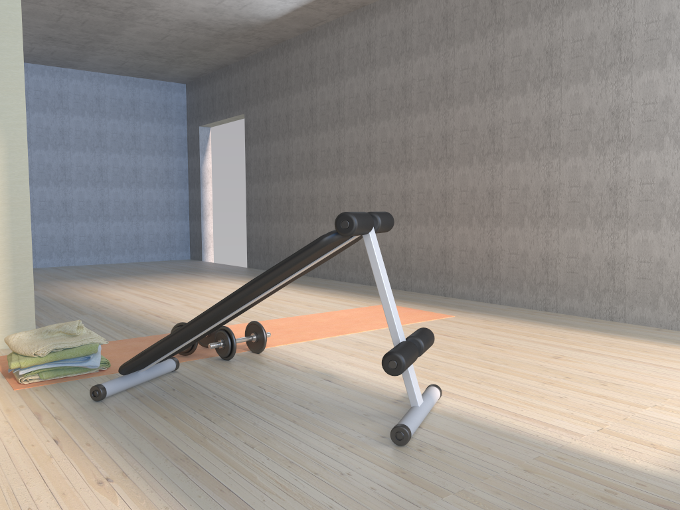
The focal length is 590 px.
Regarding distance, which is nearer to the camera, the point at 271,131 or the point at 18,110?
the point at 18,110

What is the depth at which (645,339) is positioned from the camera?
342 centimetres

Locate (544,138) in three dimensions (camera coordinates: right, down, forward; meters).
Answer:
(1.49, -0.85, 4.31)

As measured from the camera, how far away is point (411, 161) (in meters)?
5.40

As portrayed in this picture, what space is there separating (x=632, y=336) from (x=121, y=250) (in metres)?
7.32

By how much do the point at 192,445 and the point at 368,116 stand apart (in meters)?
4.49

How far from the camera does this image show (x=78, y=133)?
8352 millimetres

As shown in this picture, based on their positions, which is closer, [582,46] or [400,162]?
[582,46]

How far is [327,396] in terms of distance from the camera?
94.1 inches

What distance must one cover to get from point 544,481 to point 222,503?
0.87m

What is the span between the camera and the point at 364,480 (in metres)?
1.64

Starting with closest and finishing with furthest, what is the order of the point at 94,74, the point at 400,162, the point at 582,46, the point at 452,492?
the point at 452,492, the point at 582,46, the point at 400,162, the point at 94,74

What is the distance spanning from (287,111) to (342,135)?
1.12m

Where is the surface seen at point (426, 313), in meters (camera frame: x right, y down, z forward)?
(0.63, 0.43, 4.30)

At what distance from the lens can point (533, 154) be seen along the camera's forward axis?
4385 millimetres

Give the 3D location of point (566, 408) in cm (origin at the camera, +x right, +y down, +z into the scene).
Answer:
(86, 58, 223)

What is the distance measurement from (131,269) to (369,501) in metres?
6.85

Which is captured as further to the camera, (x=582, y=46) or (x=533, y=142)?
(x=533, y=142)

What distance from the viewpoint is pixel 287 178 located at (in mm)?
7065

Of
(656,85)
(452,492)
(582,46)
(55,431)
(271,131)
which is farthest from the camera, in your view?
(271,131)

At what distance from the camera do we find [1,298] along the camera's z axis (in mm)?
3248

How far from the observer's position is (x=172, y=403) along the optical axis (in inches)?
91.3

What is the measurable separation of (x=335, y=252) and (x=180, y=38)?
18.2 ft
